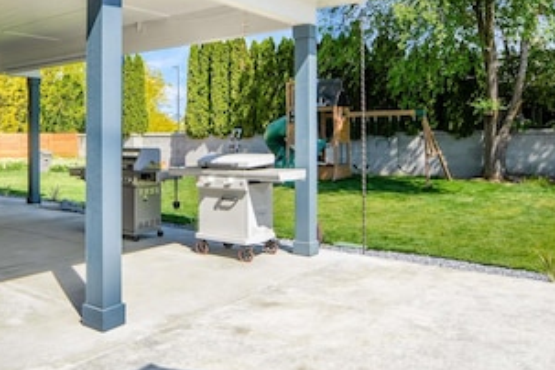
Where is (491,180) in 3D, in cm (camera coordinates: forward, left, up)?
(1292, -424, 17)

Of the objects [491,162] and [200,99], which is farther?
[200,99]

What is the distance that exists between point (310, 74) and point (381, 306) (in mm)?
2466

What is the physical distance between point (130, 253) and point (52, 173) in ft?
40.6

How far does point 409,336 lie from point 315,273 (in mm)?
1624

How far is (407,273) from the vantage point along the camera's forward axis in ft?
18.9

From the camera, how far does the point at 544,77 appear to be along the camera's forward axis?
13.7 m

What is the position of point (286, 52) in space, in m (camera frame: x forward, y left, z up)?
(14.99, -0.20, 3.42)

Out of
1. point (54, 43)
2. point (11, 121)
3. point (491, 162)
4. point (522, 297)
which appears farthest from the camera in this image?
point (11, 121)

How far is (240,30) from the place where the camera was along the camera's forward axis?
7028mm

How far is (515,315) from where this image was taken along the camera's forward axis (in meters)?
4.63

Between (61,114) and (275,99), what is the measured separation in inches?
482

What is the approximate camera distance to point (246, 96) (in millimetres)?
15632

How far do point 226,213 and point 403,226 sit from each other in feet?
10.1

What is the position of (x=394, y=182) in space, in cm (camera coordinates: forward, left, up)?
(1334, -243, 12)

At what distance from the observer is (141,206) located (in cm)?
721

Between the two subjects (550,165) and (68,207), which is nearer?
(68,207)

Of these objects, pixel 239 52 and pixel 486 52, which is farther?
pixel 239 52

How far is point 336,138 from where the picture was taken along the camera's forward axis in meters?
11.1

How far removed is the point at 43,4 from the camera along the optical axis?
593cm

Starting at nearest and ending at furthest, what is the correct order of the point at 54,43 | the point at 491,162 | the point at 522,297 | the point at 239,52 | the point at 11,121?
1. the point at 522,297
2. the point at 54,43
3. the point at 491,162
4. the point at 239,52
5. the point at 11,121

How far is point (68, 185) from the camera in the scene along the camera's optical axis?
14107 mm

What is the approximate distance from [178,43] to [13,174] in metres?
11.9
